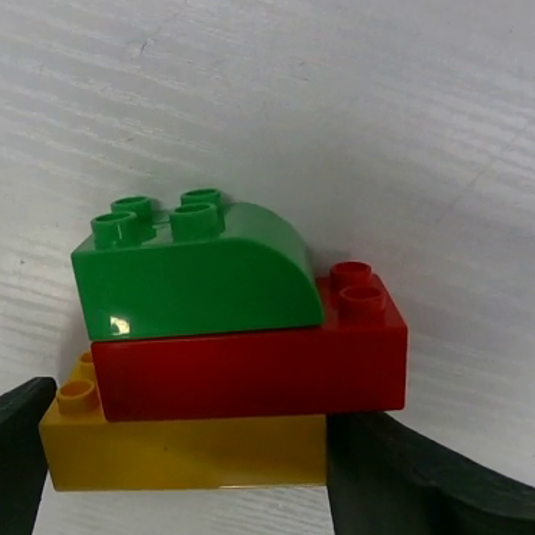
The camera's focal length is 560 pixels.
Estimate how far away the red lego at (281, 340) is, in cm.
11.0
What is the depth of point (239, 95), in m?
0.124
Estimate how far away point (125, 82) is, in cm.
12.5
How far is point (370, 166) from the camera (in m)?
0.127
